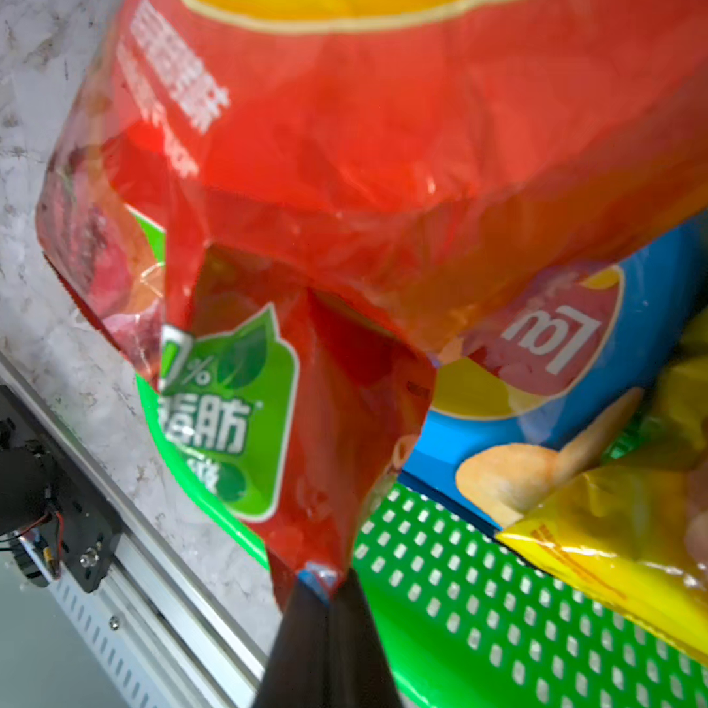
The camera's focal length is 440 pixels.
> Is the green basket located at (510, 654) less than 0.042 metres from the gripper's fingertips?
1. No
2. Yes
1
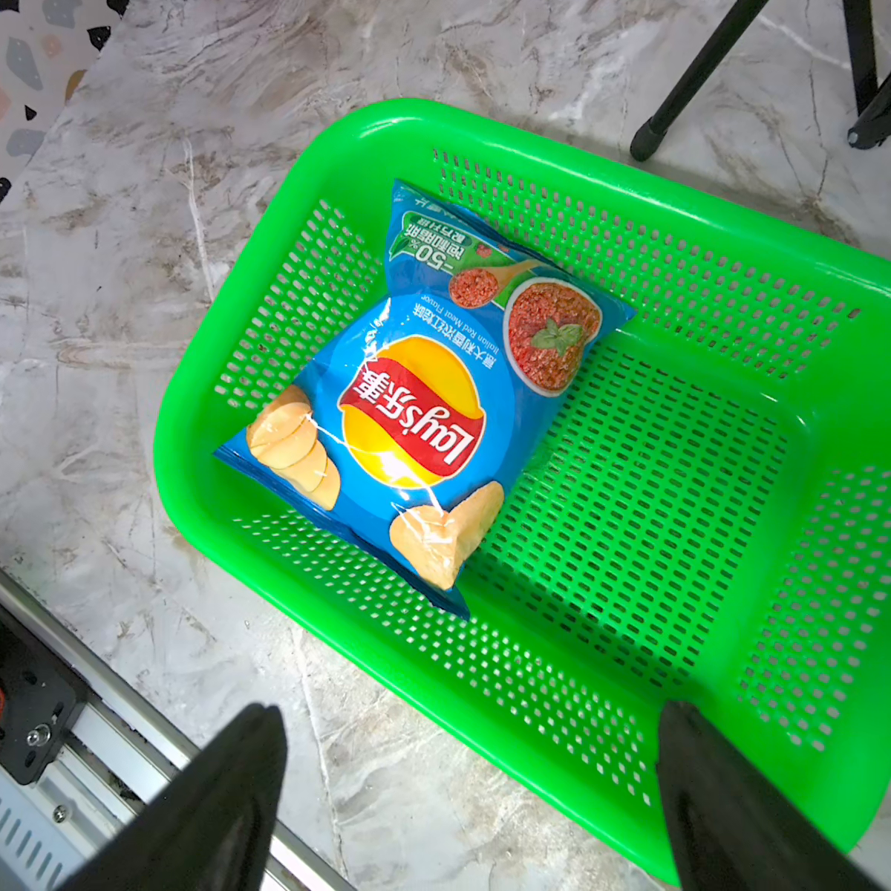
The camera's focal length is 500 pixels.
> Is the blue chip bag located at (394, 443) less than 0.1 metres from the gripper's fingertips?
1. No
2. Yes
1
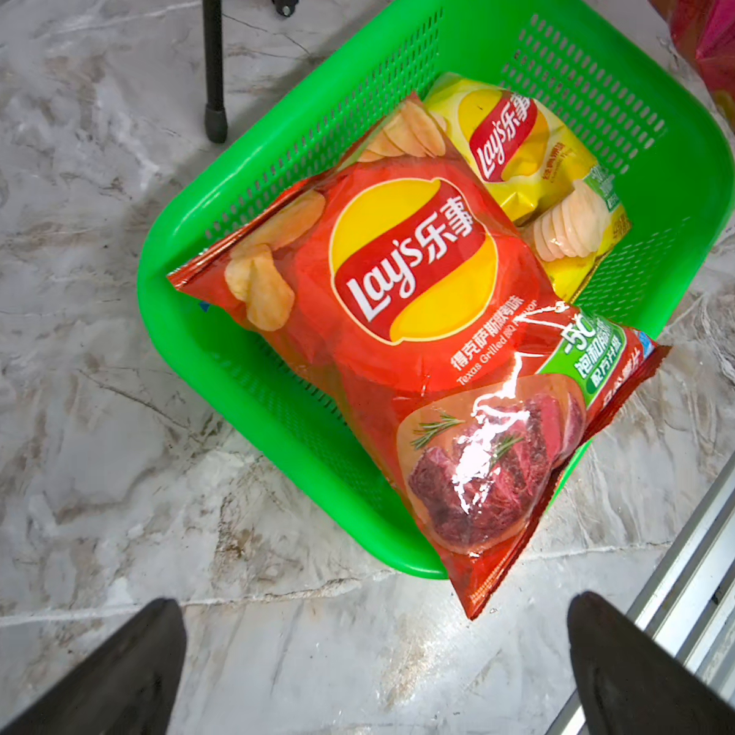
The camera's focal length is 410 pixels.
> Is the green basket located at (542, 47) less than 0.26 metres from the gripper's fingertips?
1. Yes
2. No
2
